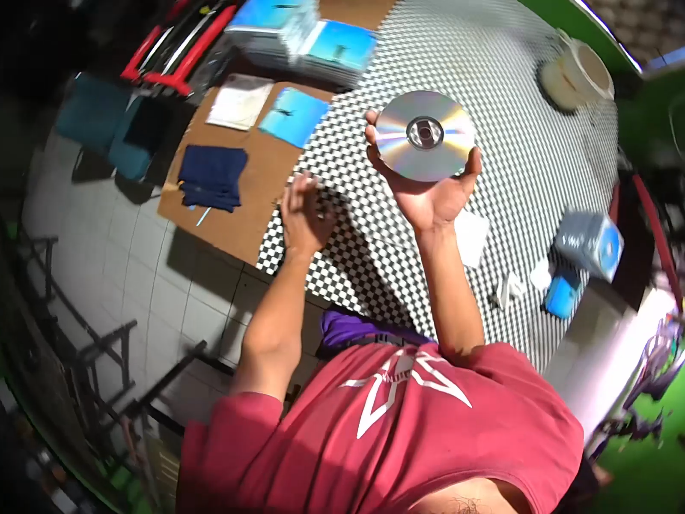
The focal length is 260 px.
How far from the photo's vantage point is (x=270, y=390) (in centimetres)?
24.2

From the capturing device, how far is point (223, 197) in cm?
53.6

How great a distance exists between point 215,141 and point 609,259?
101.0 centimetres

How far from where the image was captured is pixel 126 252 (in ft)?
4.581

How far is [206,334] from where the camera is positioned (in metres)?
1.496

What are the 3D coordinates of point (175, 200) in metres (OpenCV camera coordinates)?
(-0.409, -0.132, 0.536)

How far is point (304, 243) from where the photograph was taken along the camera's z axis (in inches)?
20.32

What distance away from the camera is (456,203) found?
0.302m

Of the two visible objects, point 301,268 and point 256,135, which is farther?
point 256,135

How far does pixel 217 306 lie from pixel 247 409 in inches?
55.61

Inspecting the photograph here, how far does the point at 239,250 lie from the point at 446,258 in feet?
1.403

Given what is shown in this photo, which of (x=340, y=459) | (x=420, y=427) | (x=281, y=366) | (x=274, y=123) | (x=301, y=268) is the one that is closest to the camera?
(x=340, y=459)

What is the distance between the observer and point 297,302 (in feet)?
1.306

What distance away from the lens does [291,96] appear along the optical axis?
514mm

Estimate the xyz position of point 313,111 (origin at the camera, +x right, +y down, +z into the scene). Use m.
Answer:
(-0.071, -0.322, 0.521)

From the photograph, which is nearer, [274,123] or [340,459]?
[340,459]

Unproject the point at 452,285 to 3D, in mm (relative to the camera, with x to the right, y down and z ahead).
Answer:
(156, 42, 353)

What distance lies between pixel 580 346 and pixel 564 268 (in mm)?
1796

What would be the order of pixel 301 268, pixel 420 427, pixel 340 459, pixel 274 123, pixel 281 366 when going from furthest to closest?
1. pixel 274 123
2. pixel 301 268
3. pixel 281 366
4. pixel 420 427
5. pixel 340 459

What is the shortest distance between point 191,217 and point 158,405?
1203mm

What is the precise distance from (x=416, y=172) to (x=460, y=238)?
332 mm

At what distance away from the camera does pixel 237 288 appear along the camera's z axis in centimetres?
142.4

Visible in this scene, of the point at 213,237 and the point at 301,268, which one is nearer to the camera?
the point at 301,268
